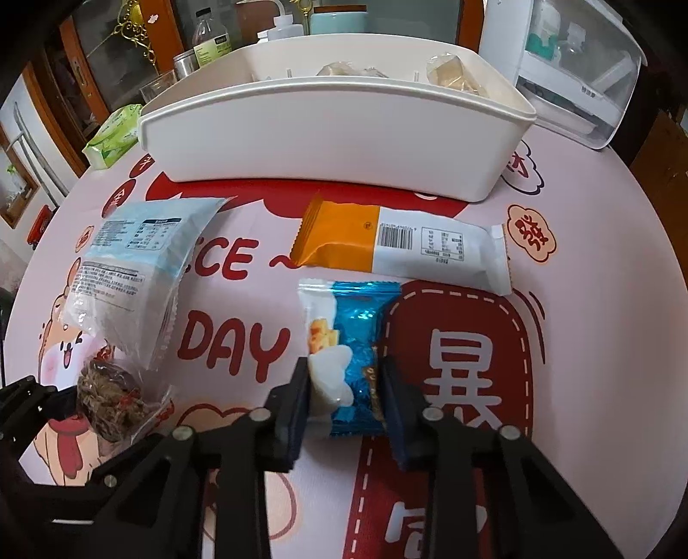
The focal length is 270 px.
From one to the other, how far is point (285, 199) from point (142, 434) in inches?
7.24

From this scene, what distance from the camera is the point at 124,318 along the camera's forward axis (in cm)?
11.8

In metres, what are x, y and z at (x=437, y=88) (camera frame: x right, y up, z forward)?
(0.047, 0.106, 0.097)

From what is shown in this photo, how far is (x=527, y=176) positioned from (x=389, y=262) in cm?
19.3

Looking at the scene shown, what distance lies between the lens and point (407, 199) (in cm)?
17.6

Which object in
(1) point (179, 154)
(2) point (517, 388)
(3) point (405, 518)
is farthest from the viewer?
(1) point (179, 154)

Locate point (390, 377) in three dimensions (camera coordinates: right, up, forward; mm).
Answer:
(18, -32, 99)

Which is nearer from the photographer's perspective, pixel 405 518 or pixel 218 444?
pixel 218 444

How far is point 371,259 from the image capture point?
0.463ft

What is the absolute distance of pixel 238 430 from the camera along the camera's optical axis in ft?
0.223

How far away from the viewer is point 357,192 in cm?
18.0

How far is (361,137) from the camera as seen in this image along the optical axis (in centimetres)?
13.9

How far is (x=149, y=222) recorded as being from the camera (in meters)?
0.151

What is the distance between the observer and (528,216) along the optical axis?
17.0 cm

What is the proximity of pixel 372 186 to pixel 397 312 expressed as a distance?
0.100 meters

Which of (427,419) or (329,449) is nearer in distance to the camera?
(427,419)

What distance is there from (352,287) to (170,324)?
11.1 centimetres

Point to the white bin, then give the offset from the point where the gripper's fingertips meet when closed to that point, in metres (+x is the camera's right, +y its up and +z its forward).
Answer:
(336, 133), offset (-0.007, 0.137, 0.011)
